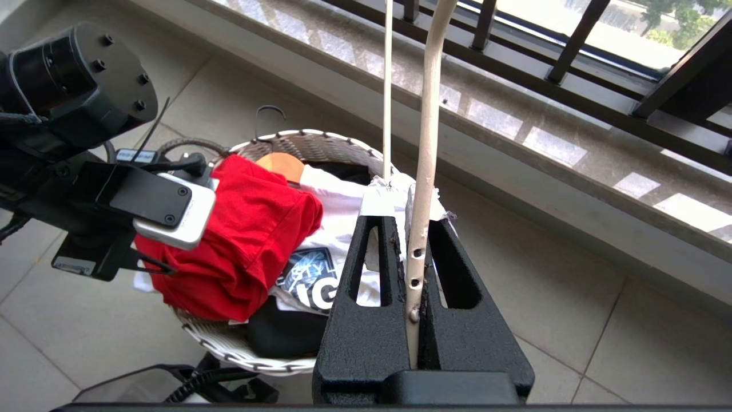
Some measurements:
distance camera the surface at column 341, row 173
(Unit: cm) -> ~58.6 cm
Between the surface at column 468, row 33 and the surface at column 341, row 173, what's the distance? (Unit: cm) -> ~29.7 cm
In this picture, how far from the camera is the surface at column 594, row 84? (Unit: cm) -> ~54.0 cm
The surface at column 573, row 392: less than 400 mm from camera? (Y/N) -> N
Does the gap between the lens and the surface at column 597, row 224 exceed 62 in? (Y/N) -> N
